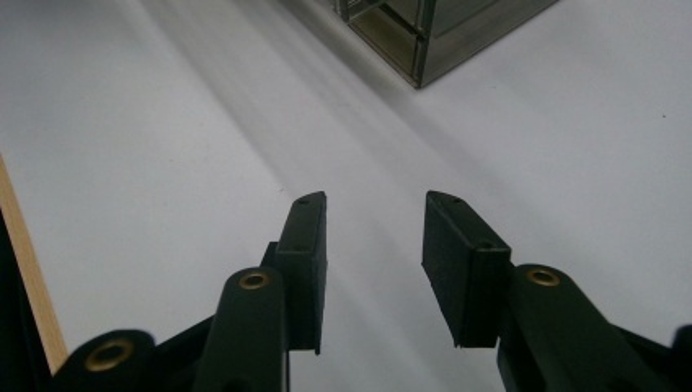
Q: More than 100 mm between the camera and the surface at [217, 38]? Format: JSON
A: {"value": true}
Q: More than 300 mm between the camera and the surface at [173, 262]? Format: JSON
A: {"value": false}
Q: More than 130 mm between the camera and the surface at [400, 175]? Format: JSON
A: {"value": true}
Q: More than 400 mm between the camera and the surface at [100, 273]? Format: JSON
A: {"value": false}
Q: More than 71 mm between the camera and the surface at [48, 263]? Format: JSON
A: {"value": true}
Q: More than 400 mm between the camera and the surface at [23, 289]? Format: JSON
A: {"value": false}
